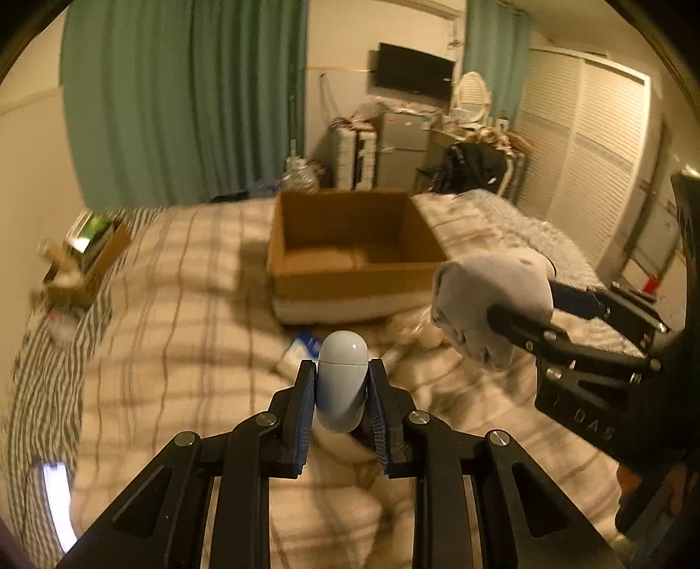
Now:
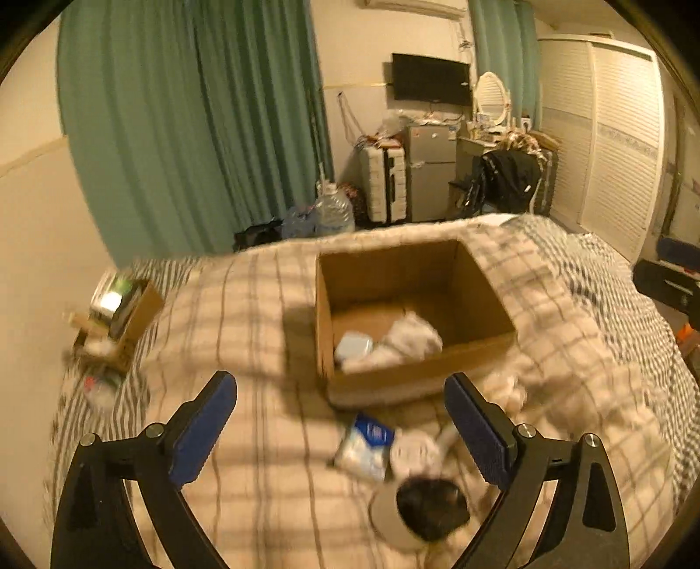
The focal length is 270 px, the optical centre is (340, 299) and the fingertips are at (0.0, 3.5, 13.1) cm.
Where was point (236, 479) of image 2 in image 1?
[183, 377]
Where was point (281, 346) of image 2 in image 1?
[236, 268]
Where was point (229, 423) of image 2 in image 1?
[182, 327]
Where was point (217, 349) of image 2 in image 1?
[179, 267]
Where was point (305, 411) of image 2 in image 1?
[253, 322]
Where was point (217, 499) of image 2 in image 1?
[162, 396]
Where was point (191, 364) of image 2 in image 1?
[154, 279]
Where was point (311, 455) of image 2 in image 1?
[254, 358]
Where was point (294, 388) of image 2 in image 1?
[244, 302]
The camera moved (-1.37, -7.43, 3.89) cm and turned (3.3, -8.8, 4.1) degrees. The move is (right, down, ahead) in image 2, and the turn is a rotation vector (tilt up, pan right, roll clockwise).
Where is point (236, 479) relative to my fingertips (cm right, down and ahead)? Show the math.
In image 1: (183, 377)
Lens distortion: too large to triangulate
Estimated depth ≈ 20.7 cm
Right of the camera ≈ -10.1 cm
Down from the camera ≈ 17.6 cm
From the fingertips = (right, down, depth) - fingertips = (-10.1, 17.6, 20.7) - (0.0, 3.5, 13.1) = (-10.1, 14.1, 7.6) cm
Between the fingers? no
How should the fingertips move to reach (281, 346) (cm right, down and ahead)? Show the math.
In image 1: (236, 268)
Lens distortion: small
Without the rotation = (236, 268) rotated by (-3.3, 8.8, -4.1) degrees = (280, 290)
Shift in y = 290 - 346 = -56 px
Pixels from centre = 290 - 299 = -9 px
Depth = (focal length · move down - pixels from centre · move ahead) / shift = (270 · (-7.43) - (-9) · 3.89) / (-56) = (-2006.1 - (-35.01)) / (-56) = -1971.09 / (-56) = 35.2 cm
Right of the camera ≈ -8.0 cm
Down from the camera ≈ 6.3 cm
From the fingertips = (right, down, depth) - fingertips = (-8.0, 6.3, 35.2) - (0.0, 3.5, 13.1) = (-8.0, 2.8, 22.1) cm
Between the fingers? no
